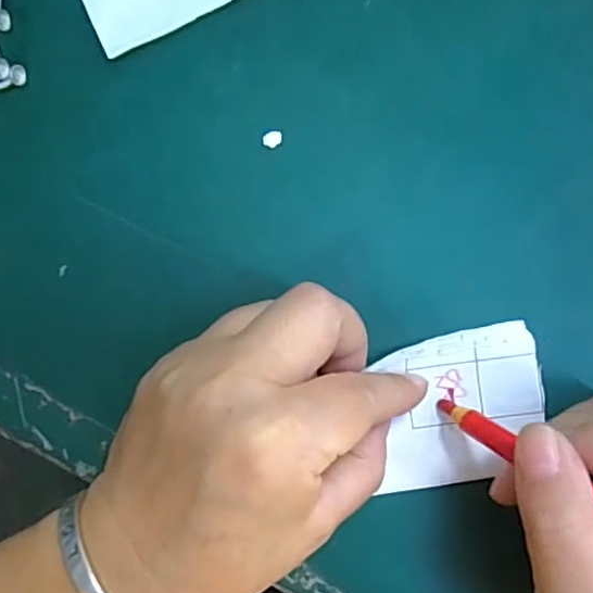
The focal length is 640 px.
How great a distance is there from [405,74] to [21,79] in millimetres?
137

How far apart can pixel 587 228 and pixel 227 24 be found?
151 mm

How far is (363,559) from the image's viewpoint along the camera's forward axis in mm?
231

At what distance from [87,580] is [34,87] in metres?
0.171

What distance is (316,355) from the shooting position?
7.75 inches

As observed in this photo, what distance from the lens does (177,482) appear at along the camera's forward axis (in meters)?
0.178

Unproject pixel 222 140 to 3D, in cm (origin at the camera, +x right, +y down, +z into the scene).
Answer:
(-2.7, -5.5, 23.8)

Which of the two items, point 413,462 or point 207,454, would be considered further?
point 413,462

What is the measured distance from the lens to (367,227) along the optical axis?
0.790ft

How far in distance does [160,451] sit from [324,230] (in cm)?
10.1

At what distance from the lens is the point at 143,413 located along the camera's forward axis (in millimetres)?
197

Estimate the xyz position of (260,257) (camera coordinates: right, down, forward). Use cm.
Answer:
(-1.4, -1.3, 23.6)

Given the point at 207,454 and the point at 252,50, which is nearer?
the point at 207,454

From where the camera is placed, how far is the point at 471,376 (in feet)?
0.786

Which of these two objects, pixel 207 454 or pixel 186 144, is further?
pixel 186 144

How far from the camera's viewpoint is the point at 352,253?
24.0 cm

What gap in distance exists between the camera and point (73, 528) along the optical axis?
191mm

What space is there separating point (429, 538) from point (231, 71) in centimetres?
18.5

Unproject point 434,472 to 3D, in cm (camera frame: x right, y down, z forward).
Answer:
(5.1, 6.6, 23.4)

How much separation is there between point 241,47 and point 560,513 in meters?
0.187

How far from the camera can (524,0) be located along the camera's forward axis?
250 millimetres
